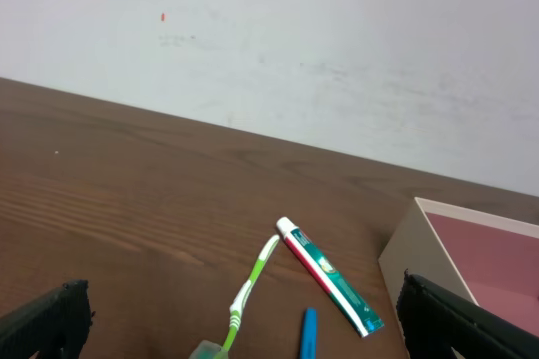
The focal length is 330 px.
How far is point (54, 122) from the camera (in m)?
0.51
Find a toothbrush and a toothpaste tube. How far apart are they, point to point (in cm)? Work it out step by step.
Toothbrush: at (237, 308), depth: about 27.7 cm
Toothpaste tube: at (361, 315), depth: about 29.2 cm
Gap in the image plane: about 11.3 cm
Depth gap = 29.2 - 27.7 = 1.5 cm
Distance = sqrt(gap in the image plane^2 + depth gap^2) = sqrt(11.3^2 + 1.5^2) = 11.4 cm
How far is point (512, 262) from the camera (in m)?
0.35
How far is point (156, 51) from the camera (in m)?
0.57
